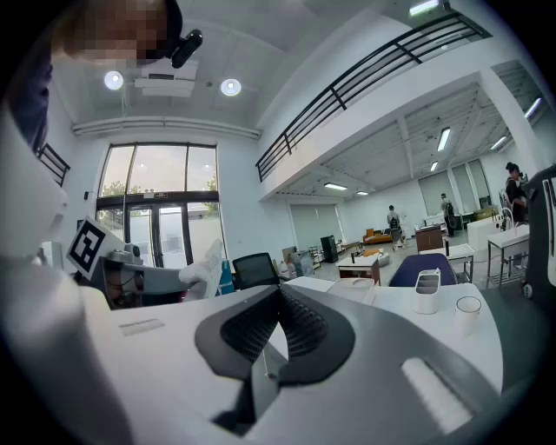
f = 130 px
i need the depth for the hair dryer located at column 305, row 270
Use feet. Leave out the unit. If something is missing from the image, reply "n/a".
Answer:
n/a
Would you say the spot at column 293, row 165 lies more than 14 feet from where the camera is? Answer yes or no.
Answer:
No.
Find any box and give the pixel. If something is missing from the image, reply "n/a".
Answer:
column 355, row 285
